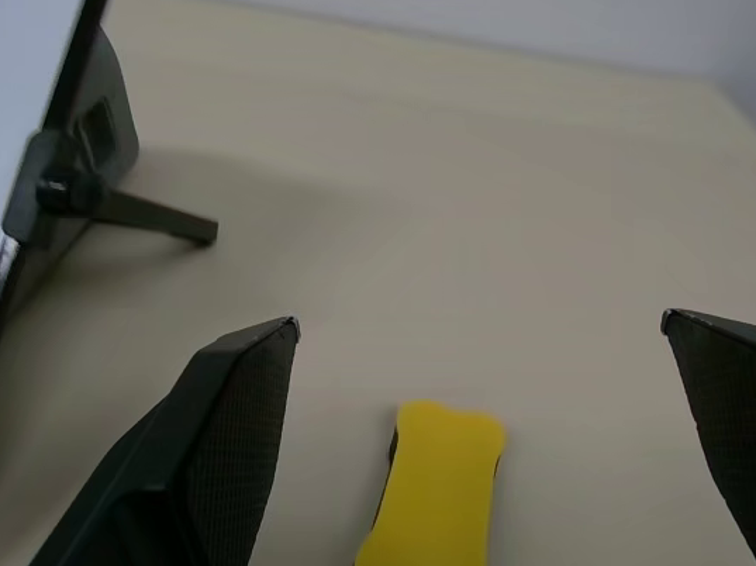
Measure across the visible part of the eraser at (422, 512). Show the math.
Actual size ≈ 3.6 cm
Edge pixels: (378, 507), (491, 521)
Size in pixels = √((491 − 378)² + (521 − 507)²) = 114 px
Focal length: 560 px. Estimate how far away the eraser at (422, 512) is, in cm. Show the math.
Distance = focal length × actual size / size in pixels = 560 × 3.6 / 114 = 17.7 cm
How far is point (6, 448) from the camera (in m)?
0.176
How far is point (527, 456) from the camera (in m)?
0.203
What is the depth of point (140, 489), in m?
0.058
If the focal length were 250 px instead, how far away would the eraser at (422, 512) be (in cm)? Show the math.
Distance = focal length × actual size / size in pixels = 250 × 3.6 / 114 = 7.9 cm
